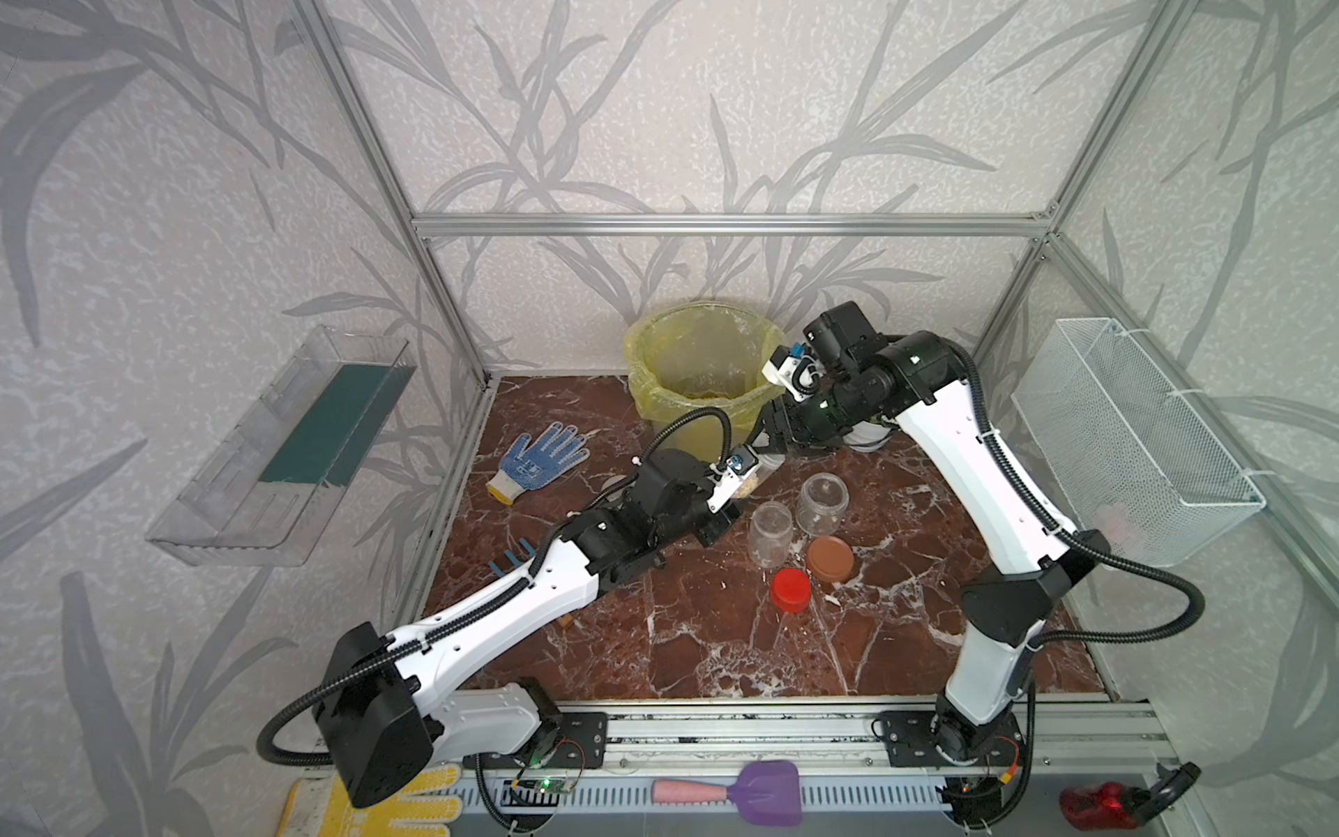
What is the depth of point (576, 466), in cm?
106.6
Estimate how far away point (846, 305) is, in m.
0.569
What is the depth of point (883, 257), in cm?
104.2
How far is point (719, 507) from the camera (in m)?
0.656
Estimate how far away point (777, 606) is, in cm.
87.5
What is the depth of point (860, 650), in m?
0.838
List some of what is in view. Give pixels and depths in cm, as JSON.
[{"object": "brown jar lid", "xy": [829, 560], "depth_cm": 92.1}, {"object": "brown-lidded oatmeal jar", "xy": [820, 507], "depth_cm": 89.1}, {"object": "red jar lid", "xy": [791, 589], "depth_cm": 88.6}, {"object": "red-lidded oatmeal jar", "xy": [769, 533], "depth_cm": 84.2}, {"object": "white wire mesh basket", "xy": [1160, 469], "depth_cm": 62.4}, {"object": "blue dotted white work glove", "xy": [526, 468], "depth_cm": 105.9}]
